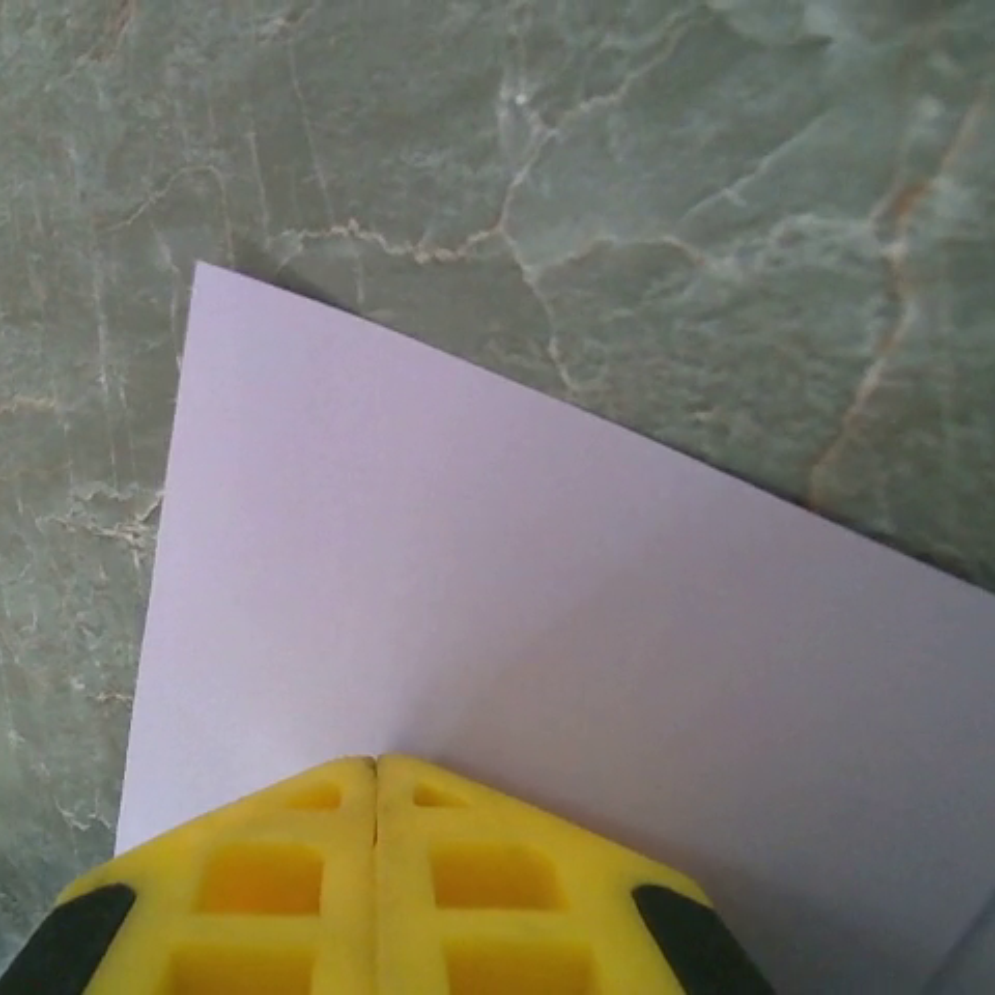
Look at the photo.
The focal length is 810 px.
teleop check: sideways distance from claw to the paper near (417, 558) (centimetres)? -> right 0.3 cm
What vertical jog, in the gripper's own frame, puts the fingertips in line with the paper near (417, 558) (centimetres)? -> up 2.8 cm
